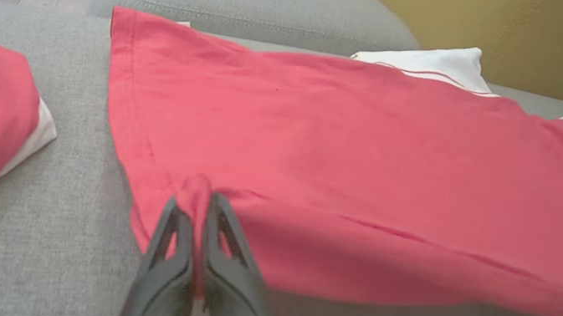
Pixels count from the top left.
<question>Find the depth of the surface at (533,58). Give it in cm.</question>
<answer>approx. 72.7 centimeters</answer>
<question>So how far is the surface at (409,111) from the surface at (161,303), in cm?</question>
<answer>approx. 33.0 centimeters</answer>
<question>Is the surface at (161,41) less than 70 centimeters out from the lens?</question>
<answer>yes</answer>
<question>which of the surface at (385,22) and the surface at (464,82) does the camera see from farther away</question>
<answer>the surface at (385,22)</answer>
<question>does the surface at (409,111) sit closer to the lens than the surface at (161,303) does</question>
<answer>no</answer>
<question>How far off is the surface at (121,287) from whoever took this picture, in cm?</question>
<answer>approx. 16.9 centimeters</answer>
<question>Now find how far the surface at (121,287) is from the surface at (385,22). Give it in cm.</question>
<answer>approx. 69.4 centimeters</answer>
